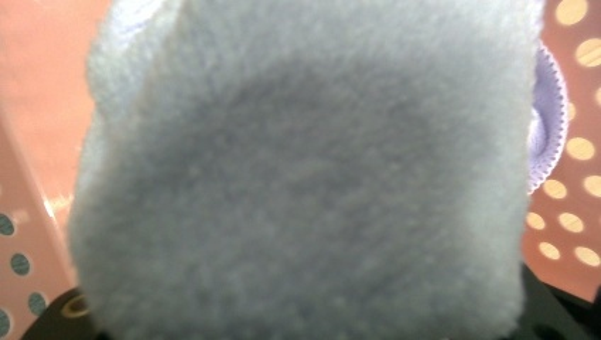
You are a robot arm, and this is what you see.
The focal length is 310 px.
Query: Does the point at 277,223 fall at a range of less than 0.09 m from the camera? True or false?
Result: True.
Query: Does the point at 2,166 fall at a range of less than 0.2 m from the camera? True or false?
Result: True.
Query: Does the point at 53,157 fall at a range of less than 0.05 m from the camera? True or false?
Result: False.
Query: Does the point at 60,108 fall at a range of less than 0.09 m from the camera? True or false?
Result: False.
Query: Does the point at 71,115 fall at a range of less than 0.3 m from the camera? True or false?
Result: True.
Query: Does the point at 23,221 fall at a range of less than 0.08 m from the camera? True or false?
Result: False.
